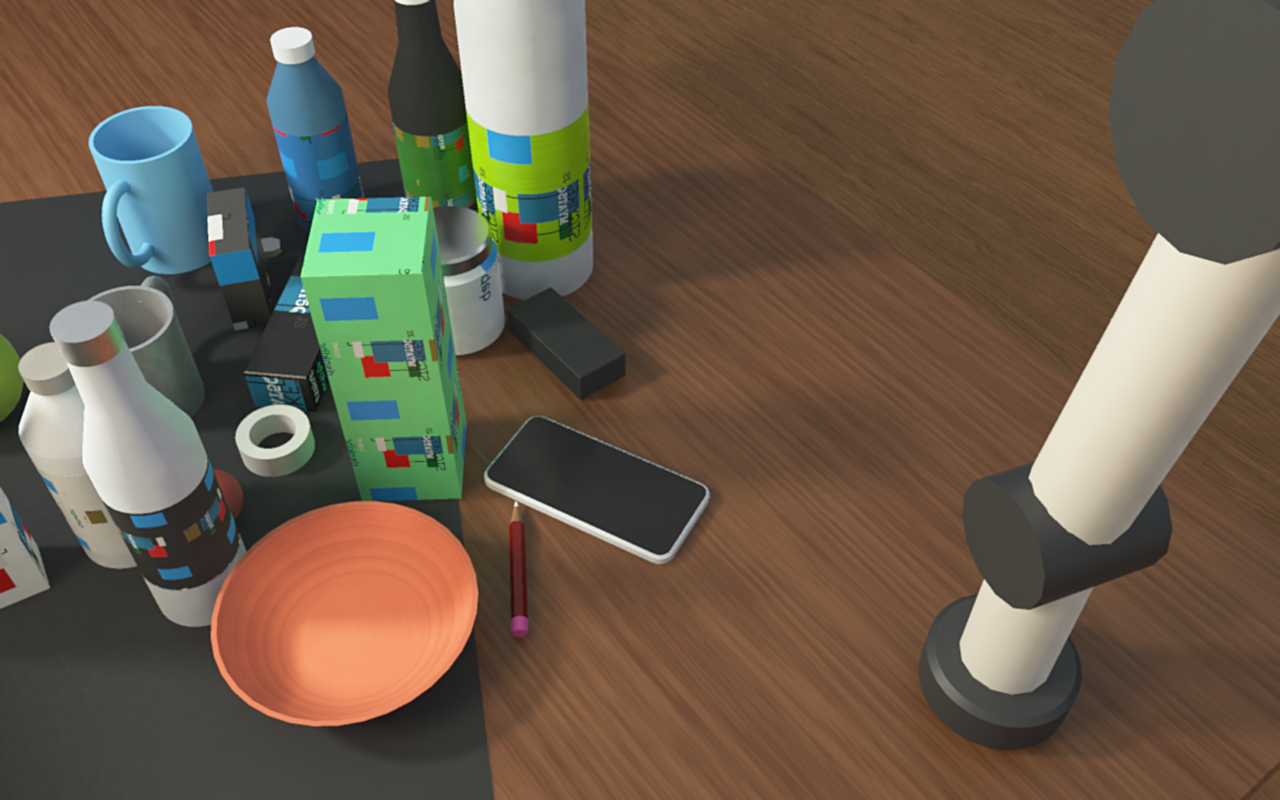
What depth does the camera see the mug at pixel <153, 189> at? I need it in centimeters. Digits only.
89.2
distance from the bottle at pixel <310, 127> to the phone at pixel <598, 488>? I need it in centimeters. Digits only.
37.0
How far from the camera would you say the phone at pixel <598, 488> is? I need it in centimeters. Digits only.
79.3
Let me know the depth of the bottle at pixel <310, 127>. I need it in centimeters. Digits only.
90.6
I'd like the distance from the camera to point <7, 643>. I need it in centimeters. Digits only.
71.9
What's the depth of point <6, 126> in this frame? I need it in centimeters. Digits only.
109.1
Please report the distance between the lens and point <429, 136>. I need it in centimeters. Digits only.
88.5
